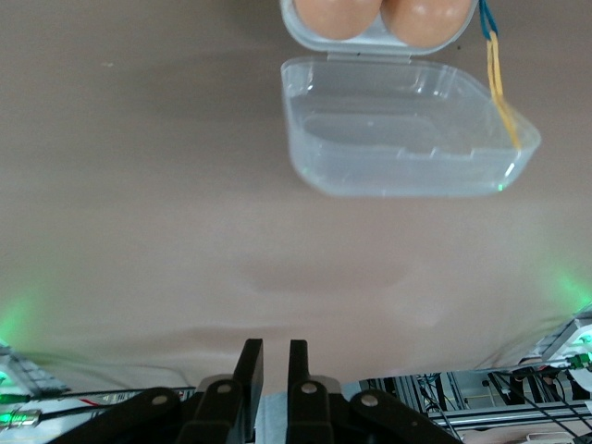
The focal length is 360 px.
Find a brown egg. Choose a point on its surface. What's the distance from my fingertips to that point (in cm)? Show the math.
Where the fingertips would meet: at (276, 361), depth ≈ 16.4 cm
Brown egg: at (424, 23), depth ≈ 17.6 cm
Forward = object depth − fingertip depth = 17.6 − 16.4 = 1.2 cm
Right of the fingertips ≈ 7.2 cm
Down from the fingertips ≈ -16.2 cm
Distance = √(forward² + right² + down²) = √(1.2² + 7.2² + (-16.2)²) = 17.8 cm
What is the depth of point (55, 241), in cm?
33.7
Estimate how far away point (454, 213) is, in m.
0.363
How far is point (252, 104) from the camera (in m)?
0.254
